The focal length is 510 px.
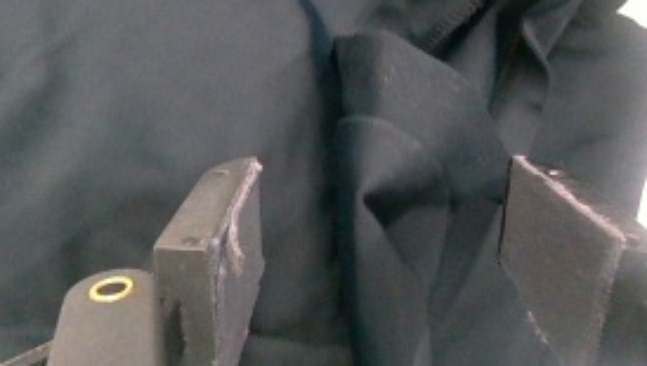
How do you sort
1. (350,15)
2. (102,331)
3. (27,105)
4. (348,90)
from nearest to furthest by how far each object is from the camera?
(102,331), (27,105), (348,90), (350,15)

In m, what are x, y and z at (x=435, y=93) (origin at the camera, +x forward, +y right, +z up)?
(0.151, 0.033, 0.026)

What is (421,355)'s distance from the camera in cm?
12.7

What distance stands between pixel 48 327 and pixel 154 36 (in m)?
0.08

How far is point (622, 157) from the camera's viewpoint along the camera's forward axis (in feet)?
0.66

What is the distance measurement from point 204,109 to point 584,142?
150 mm

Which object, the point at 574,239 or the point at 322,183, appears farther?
the point at 322,183

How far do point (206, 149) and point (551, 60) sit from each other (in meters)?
0.16

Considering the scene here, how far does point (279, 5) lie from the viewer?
16.8 centimetres

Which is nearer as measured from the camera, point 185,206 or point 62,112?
point 185,206

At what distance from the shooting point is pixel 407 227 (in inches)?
5.58

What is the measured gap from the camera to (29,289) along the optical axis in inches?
4.18

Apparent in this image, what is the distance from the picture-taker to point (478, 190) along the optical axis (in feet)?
0.52

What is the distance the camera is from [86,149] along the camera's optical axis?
12.5cm

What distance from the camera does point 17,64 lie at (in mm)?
134

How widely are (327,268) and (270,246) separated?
0.054 feet

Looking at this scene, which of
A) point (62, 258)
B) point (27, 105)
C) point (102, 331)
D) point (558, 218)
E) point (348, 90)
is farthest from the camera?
point (348, 90)

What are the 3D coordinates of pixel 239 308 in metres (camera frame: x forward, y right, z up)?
(0.089, -0.015, -0.022)

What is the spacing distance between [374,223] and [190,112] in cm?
5.6

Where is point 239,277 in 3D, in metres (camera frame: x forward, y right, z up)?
(0.089, -0.015, -0.016)

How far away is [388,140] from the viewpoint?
13.9cm

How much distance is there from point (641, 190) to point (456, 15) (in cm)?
10.2

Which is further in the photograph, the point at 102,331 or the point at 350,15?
the point at 350,15
